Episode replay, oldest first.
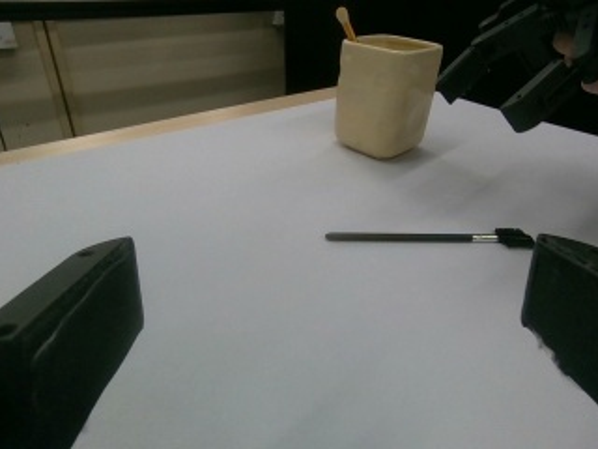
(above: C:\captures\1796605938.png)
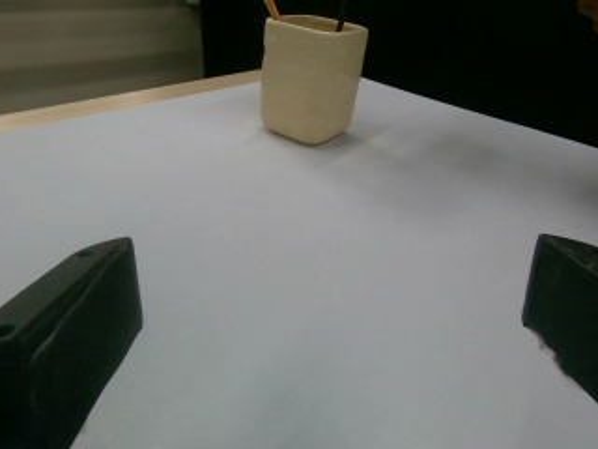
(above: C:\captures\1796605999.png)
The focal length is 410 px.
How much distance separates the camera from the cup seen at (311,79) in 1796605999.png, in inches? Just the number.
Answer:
14.8
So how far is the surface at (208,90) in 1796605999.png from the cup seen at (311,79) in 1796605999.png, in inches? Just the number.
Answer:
10.1
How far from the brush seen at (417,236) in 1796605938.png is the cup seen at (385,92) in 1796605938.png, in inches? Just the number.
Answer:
6.2
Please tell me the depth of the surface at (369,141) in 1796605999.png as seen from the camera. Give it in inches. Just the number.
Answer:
17.8
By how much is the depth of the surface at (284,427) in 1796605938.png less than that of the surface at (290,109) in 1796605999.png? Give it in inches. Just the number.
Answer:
8.5
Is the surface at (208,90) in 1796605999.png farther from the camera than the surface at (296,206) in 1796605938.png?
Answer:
yes
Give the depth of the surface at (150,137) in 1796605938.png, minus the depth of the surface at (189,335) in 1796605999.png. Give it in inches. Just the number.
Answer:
9.7
